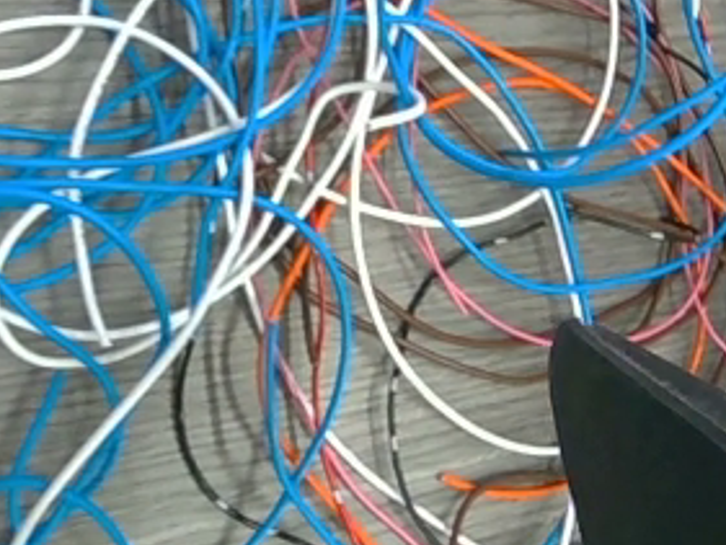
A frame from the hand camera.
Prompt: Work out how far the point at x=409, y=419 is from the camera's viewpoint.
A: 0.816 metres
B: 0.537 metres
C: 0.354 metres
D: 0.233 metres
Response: D

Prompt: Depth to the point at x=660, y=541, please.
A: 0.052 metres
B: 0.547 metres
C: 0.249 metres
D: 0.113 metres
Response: D

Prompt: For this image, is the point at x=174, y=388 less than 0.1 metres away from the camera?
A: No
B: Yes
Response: A

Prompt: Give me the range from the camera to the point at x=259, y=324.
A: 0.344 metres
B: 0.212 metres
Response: B

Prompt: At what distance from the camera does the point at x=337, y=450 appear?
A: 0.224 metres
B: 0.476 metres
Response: A

